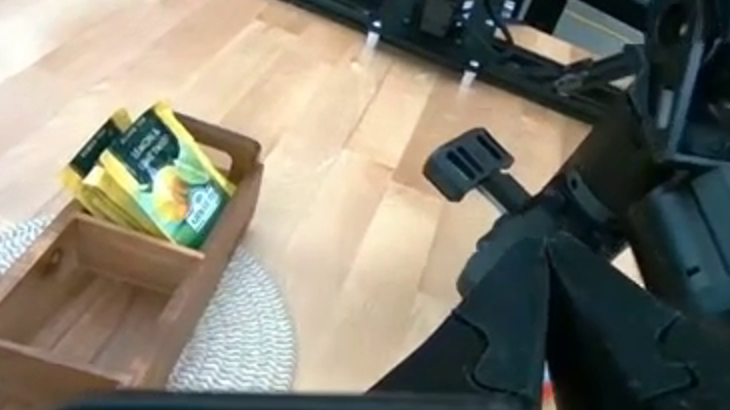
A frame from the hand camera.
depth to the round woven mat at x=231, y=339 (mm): 385
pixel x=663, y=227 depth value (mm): 257
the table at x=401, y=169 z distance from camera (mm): 541
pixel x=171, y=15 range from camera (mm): 621
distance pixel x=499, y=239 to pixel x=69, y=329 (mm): 229
